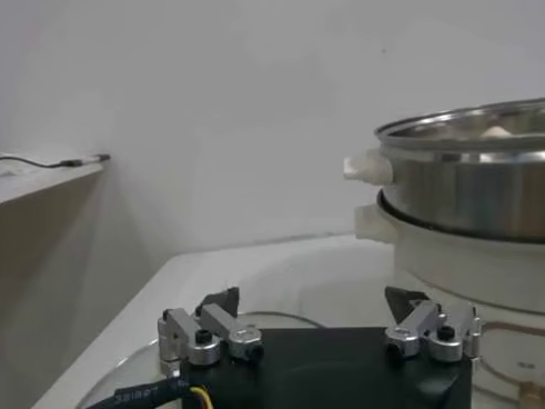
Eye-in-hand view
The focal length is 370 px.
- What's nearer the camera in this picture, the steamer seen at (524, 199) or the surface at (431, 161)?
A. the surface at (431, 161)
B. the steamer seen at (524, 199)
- B
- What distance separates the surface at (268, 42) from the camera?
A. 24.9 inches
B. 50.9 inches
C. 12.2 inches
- A
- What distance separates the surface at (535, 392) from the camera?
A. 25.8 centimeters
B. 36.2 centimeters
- A
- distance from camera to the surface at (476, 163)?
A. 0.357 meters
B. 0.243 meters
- B
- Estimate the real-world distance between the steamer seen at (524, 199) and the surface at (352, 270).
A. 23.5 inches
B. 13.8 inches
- B
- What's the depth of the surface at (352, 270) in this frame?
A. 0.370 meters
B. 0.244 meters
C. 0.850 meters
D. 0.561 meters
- D
